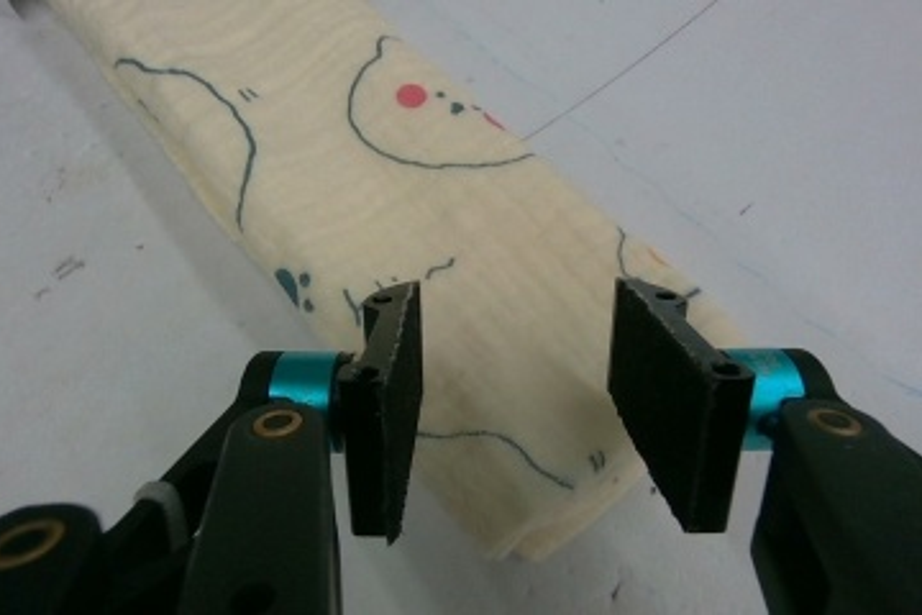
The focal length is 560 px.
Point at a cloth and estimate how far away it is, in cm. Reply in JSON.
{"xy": [367, 183], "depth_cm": 13.3}
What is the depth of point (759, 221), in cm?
14.3
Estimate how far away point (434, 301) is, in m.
0.12
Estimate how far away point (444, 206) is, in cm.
13.0
